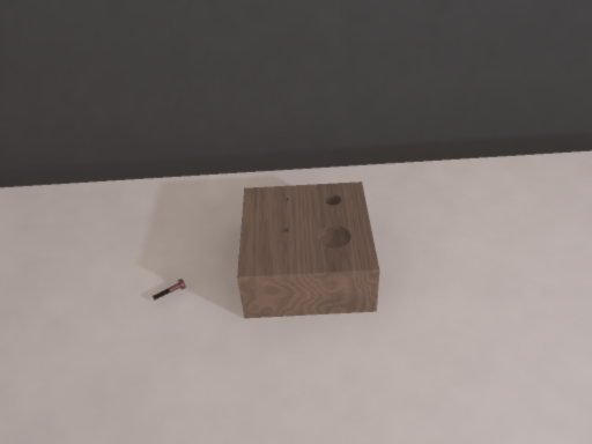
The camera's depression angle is 41 degrees.
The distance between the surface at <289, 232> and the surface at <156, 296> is 15 centimeters.
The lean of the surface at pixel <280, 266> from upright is 90 degrees.
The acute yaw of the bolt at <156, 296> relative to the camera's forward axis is 58 degrees.
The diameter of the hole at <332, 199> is 2 centimeters.
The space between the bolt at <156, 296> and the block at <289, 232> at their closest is 6 centimeters.
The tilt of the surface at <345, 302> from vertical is 0 degrees.
